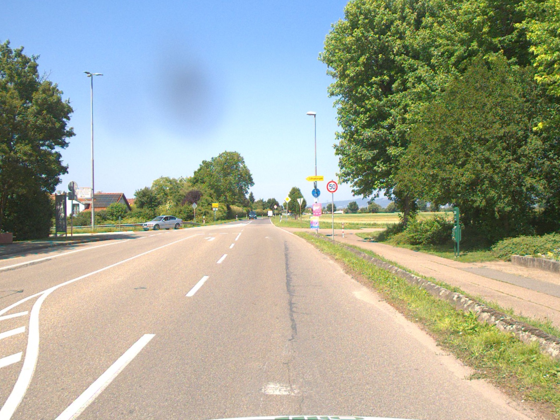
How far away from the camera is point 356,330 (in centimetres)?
716

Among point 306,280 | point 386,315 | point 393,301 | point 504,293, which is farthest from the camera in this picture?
point 306,280

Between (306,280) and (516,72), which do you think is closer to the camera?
(306,280)

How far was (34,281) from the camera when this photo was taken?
1287 cm

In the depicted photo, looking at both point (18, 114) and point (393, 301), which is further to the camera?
point (18, 114)

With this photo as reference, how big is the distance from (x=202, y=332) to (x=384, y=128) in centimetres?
2566

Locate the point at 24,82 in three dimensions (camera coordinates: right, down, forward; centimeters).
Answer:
(-1463, -694, 3254)

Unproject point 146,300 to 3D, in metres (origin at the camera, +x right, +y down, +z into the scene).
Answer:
(-2.20, 1.42, 9.35)

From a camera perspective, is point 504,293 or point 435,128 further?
point 435,128

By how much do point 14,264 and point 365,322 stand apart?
14982 mm

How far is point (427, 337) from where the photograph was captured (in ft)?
22.6

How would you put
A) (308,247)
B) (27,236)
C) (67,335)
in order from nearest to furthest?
(67,335), (308,247), (27,236)

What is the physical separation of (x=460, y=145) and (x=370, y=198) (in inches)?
564

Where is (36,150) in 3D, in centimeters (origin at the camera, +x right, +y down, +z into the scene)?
(-1347, -313, 3145)

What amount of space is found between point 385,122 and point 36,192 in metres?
21.7

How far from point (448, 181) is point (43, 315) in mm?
17070

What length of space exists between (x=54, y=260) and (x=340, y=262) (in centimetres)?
972

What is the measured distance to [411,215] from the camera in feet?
109

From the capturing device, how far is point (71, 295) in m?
10.2

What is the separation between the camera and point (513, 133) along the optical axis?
21073 mm

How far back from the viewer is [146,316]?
8011 mm

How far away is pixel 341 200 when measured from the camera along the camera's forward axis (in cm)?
2840

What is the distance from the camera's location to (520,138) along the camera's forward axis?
71.8ft
